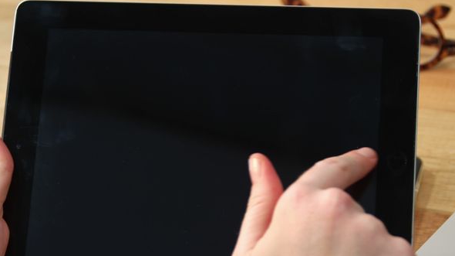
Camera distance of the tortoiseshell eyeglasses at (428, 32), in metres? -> 1.04
